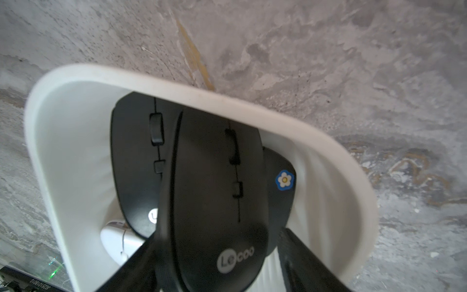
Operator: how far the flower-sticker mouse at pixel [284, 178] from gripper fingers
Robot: 5 centimetres in a straight line.
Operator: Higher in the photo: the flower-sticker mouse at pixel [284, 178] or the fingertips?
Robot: In the photo, the flower-sticker mouse at pixel [284, 178] appears higher than the fingertips.
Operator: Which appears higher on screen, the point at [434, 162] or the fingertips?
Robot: The point at [434, 162] is higher in the shot.
